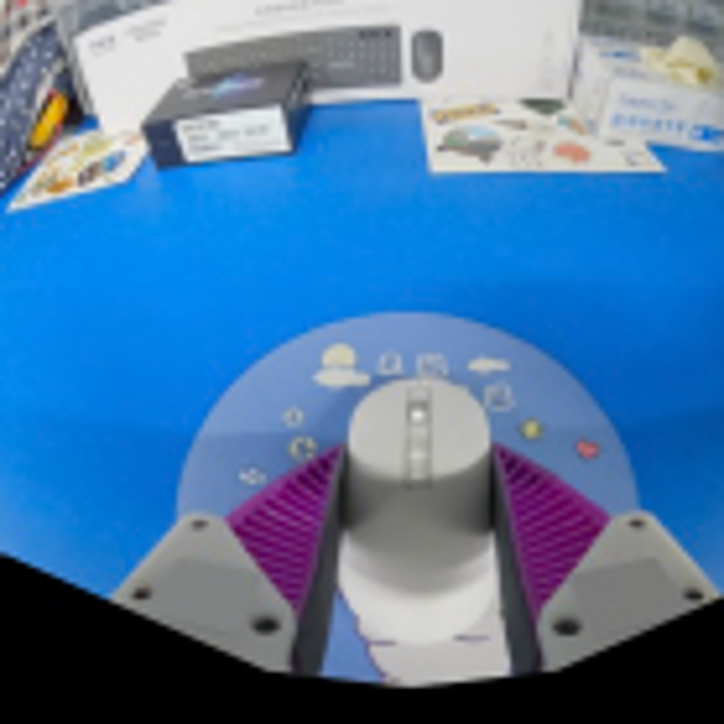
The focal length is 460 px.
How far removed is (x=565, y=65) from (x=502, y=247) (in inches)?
9.42

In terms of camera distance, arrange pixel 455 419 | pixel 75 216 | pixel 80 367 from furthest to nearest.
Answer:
pixel 75 216
pixel 80 367
pixel 455 419

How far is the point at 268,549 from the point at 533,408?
0.153 m

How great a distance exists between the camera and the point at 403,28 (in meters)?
0.327

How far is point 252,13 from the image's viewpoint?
0.317 m

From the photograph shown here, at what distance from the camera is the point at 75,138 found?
459mm

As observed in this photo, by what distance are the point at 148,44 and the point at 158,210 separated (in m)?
0.194

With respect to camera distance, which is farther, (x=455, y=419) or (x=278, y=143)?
(x=278, y=143)

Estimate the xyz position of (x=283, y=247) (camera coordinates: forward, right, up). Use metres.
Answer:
(0.298, -0.054, 0.076)

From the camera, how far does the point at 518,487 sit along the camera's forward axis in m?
0.126

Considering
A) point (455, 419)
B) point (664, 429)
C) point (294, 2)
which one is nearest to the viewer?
point (455, 419)

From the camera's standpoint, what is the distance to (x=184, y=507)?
0.670 feet

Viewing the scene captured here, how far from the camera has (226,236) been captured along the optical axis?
1.020 feet

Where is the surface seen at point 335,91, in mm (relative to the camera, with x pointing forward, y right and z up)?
(388, -31, 260)

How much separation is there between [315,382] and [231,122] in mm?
241

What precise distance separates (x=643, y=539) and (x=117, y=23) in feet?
1.794

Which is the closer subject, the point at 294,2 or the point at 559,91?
the point at 294,2

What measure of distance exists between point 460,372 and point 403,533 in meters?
0.112

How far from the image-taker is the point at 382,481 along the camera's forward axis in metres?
0.134

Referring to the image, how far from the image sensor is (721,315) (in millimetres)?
225

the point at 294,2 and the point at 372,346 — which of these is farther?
the point at 294,2

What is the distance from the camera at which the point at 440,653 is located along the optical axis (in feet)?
0.512

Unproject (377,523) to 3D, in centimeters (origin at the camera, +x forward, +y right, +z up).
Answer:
(13.7, 0.4, -5.1)
